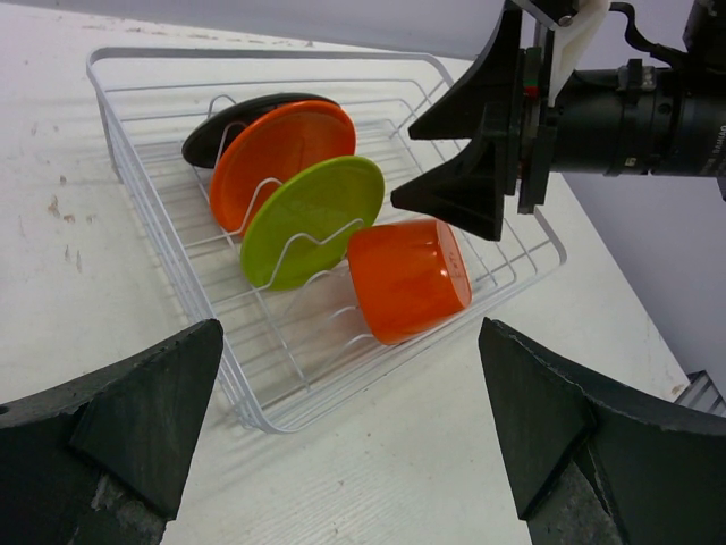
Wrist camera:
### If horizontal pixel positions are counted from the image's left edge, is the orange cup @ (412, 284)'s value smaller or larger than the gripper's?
larger

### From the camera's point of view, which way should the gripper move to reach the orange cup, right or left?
right

